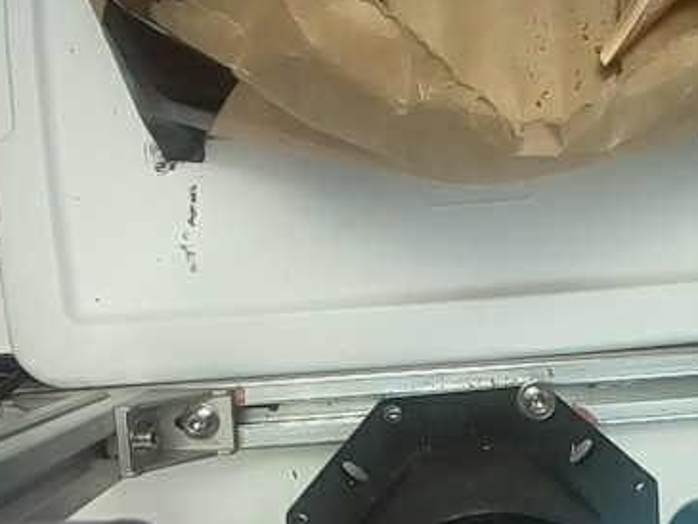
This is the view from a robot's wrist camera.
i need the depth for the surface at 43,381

27.3 cm

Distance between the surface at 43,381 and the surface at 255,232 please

11.2 cm

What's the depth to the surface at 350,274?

26.4 cm

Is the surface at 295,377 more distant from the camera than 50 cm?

no

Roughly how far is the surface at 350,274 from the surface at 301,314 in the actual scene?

2.6 cm

